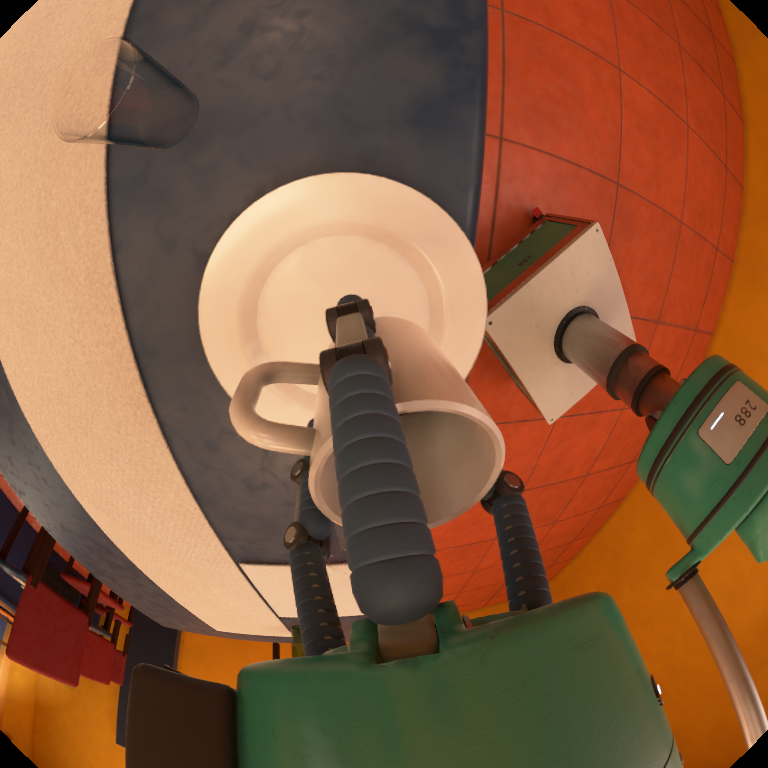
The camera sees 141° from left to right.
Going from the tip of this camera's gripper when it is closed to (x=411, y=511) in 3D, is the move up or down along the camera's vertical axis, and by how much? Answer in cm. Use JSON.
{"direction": "down", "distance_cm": 1.8}

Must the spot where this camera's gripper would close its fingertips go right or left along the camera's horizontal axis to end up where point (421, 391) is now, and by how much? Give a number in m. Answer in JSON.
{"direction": "right", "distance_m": 0.018}

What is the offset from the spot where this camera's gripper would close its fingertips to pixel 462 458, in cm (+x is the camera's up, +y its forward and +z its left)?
(-3.1, -3.4, -4.3)

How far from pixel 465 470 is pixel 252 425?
3.72 inches

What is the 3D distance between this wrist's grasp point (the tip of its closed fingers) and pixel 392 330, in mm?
45

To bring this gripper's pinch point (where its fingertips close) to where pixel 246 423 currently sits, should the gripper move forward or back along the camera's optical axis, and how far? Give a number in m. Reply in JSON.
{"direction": "back", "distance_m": 0.070}

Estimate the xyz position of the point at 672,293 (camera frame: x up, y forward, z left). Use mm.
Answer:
(513, 1172, -1635)

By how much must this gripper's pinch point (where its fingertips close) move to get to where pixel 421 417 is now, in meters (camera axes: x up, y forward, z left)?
(-0.016, 0.009, -0.029)

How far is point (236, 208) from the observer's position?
207 millimetres

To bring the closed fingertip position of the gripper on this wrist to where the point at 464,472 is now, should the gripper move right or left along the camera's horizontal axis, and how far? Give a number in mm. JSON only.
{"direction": "right", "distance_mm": 43}

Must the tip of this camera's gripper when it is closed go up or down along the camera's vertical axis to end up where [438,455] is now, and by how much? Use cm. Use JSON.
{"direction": "down", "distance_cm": 3.3}

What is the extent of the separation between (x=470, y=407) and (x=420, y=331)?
68 millimetres

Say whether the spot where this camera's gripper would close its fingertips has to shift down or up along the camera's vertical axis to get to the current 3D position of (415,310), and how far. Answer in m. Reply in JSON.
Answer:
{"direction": "up", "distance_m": 0.070}

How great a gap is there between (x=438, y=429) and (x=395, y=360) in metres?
0.067

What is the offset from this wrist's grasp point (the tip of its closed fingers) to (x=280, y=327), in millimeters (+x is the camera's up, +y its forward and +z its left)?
(54, 89, 86)

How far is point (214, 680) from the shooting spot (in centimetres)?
212.5

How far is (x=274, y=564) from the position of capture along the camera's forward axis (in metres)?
0.483

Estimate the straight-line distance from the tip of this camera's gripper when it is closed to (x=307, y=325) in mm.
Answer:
124

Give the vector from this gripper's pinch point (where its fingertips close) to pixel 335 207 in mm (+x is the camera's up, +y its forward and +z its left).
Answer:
(138, 32, 31)

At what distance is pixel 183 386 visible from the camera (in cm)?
28.3
